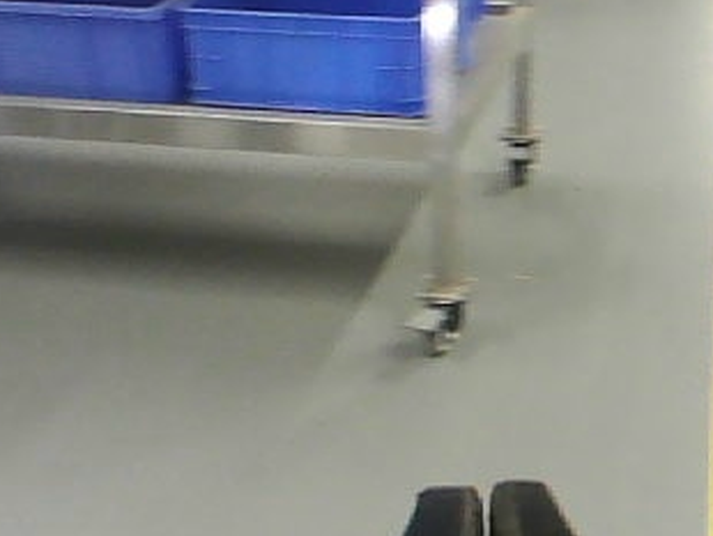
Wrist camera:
Does the surface at <311, 224> sit beyond the 3 m mark from the camera? (yes/no) Answer: no
Does the surface at <601, 320> sit beyond the 4 m mark from the camera? (yes/no) Answer: no
Does the surface at <332, 258> sit beyond the 5 m mark from the camera? (yes/no) Answer: no
Does the surface at <217, 3> sit beyond the 1.2 m mark from the camera? (yes/no) Answer: yes
Does the surface at <497, 293> sit beyond the 5 m mark from the camera? (yes/no) Answer: no
Does the surface at <672, 309> sit beyond the 1.4 m mark from the camera? (yes/no) Answer: yes
